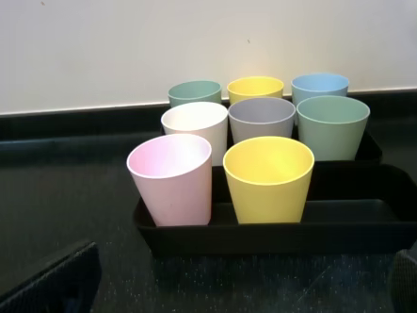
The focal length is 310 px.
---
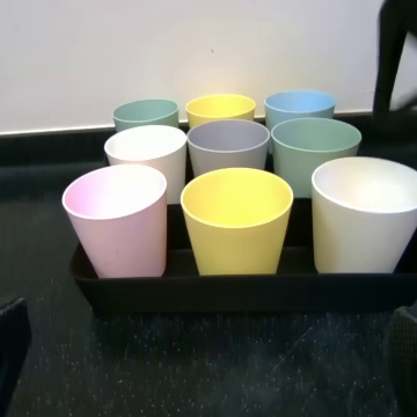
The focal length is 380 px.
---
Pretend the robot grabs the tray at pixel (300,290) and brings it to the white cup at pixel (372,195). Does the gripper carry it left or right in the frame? right
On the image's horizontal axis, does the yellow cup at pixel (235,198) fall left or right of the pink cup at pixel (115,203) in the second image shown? right
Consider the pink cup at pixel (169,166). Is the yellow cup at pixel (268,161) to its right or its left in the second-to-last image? right
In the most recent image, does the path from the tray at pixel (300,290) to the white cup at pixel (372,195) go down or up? up
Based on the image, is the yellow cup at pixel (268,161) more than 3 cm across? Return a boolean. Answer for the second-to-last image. true
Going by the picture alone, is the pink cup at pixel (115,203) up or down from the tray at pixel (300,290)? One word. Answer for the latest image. up
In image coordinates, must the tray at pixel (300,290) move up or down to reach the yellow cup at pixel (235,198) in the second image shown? up
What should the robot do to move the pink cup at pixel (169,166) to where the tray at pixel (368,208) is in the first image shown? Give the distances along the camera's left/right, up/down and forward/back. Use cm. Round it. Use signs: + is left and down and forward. (-20, +4, +2)
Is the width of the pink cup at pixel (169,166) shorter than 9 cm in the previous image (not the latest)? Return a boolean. true
